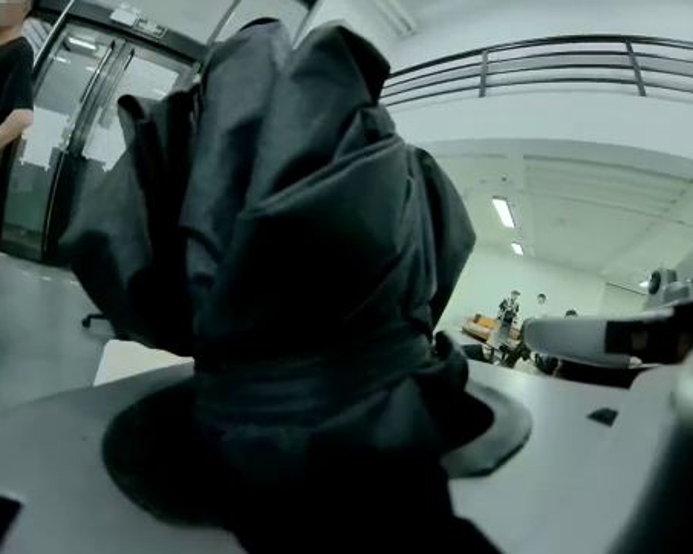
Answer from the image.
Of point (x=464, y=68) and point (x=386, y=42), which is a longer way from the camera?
Point (x=386, y=42).
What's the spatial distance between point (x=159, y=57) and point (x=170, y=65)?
15 cm
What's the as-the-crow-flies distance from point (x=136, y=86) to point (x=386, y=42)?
341 cm
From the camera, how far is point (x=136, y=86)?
Looks like 125 cm.
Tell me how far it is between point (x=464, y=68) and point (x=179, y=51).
Just about 294 cm.
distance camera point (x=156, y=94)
Depth: 141 cm.
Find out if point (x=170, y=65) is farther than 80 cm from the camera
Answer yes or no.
Yes.
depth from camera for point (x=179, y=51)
The camera is 130 cm from point (x=179, y=51).
